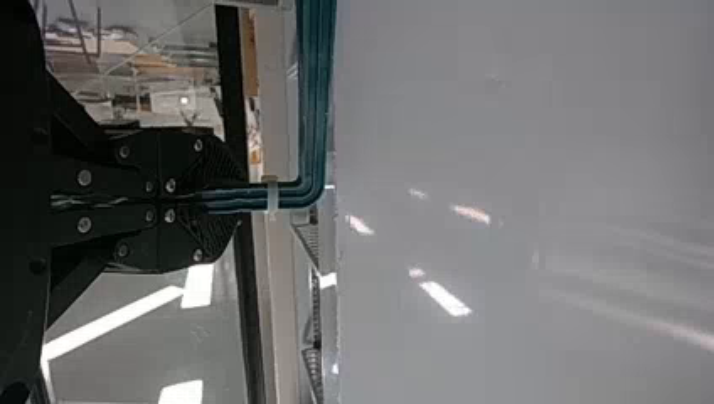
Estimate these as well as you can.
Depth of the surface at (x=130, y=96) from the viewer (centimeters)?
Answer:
69.5 cm
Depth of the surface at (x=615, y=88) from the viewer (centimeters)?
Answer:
22.9 cm
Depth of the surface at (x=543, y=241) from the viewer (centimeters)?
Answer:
24.2 cm
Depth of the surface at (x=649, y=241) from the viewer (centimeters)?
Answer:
26.1 cm
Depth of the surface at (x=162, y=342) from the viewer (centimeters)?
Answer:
80.1 cm
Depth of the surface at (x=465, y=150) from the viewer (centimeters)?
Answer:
21.7 cm
